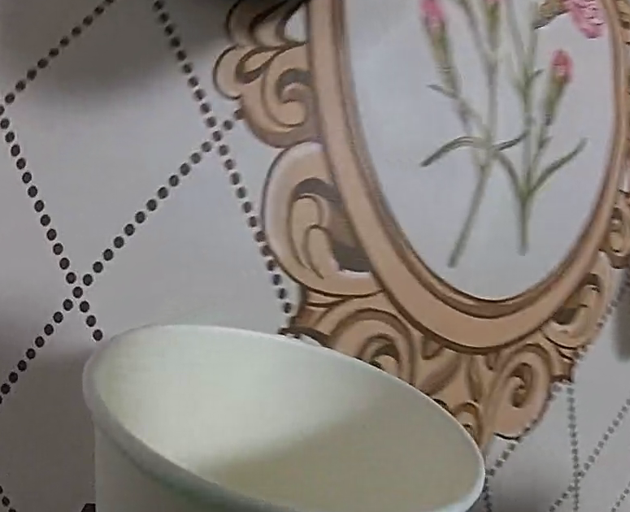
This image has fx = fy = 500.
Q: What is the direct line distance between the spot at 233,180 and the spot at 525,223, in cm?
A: 11.6cm
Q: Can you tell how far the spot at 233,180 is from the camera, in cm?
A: 15.2cm
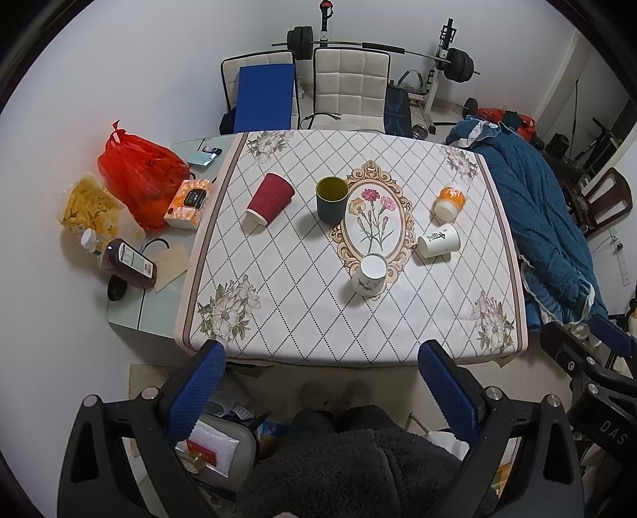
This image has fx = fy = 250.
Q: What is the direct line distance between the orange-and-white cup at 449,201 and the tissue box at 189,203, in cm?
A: 67.0cm
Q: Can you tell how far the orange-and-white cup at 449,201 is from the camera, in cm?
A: 53.9cm
